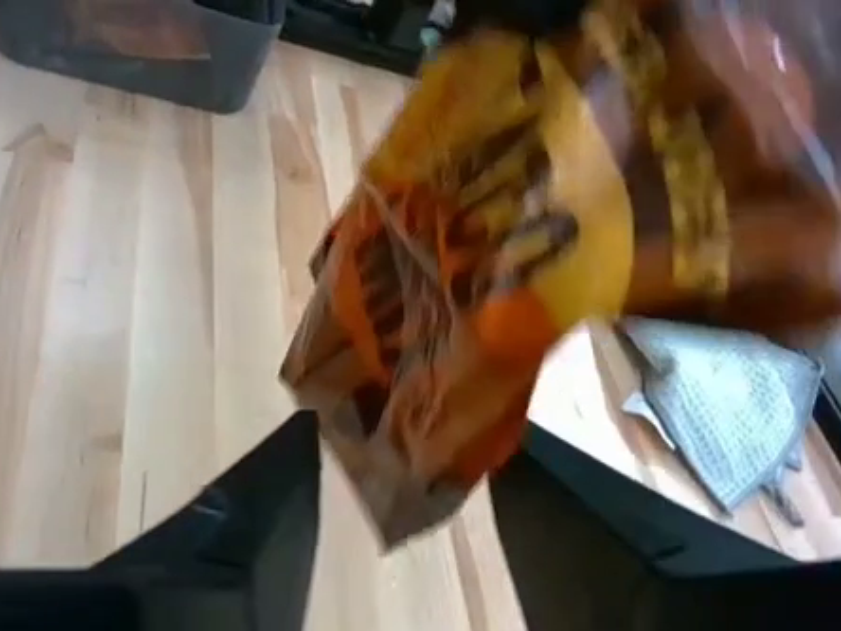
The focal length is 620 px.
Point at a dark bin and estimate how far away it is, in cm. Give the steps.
Location: (178, 50)
Edges: (8, 56), (264, 56)
Span in the image = 264 - 8 = 256 px
Real span ≈ 17.6 cm
Distance from the camera = focal length * real span / span in the image = 620 * 17.6 / 256 = 42.6 cm
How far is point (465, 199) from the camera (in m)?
0.081
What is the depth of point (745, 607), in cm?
4.6
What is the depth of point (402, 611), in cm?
31.4
